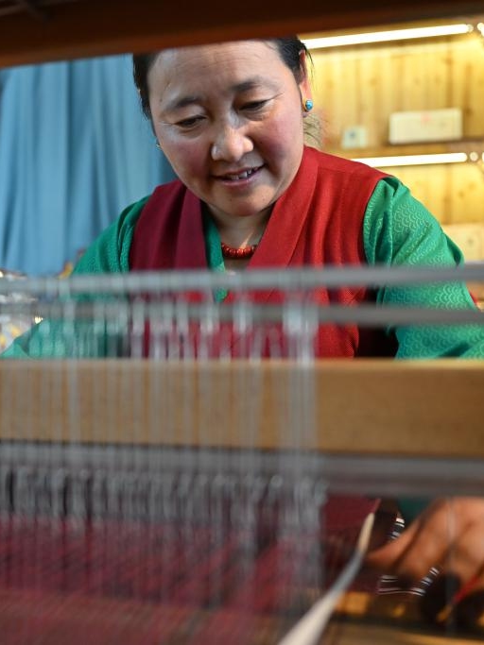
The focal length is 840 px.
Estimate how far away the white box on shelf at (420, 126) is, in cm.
319.7
